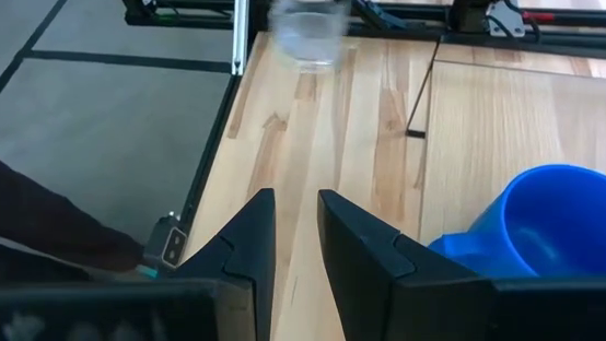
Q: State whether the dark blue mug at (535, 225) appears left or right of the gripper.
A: Right
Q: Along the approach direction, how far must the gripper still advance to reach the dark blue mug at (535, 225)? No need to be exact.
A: 0.14 m
